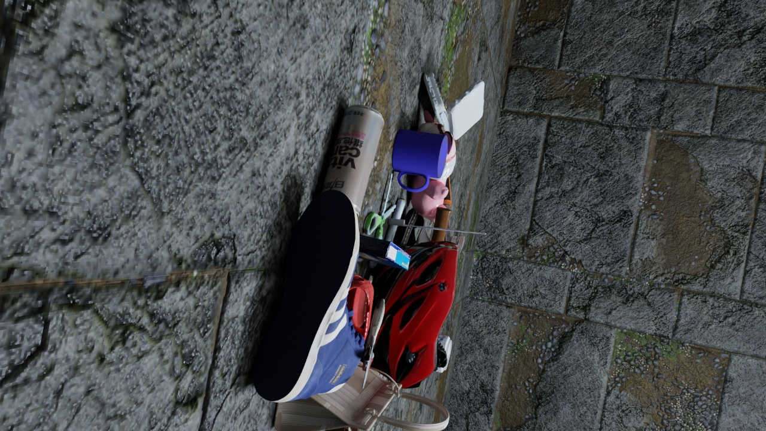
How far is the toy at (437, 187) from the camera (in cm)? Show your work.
Edge pixels: (439, 124), (428, 220)
True size across the line of sight ≈ 19.8 cm
Size in pixels = √((439 − 428)² + (220 − 124)²) = 97 px
Focal length ≈ 550 px
Depth = focal length × true size ÷ size in pixels = 550 × 19.8 ÷ 97 = 112.3 cm
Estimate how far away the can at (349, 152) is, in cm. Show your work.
Edge pixels: (380, 113), (354, 209)
True size across the line of sight ≈ 12.5 cm
Size in pixels = √((380 − 354)² + (209 − 113)²) = 99 px
Depth = focal length × true size ÷ size in pixels = 550 × 12.5 ÷ 99 = 69.4 cm
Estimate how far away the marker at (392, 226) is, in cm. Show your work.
Edge pixels: (398, 199), (403, 269)
True size across the line of sight ≈ 13.2 cm
Size in pixels = √((403 − 398)² + (269 − 199)²) = 70 px
Depth = focal length × true size ÷ size in pixels = 550 × 13.2 ÷ 70 = 103.7 cm
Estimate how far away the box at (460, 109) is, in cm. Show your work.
Edge pixels: (424, 73), (458, 139)
True size across the line of sight ≈ 15.7 cm
Size in pixels = √((458 − 424)² + (139 − 73)²) = 74 px
Depth = focal length × true size ÷ size in pixels = 550 × 15.7 ÷ 74 = 116.7 cm
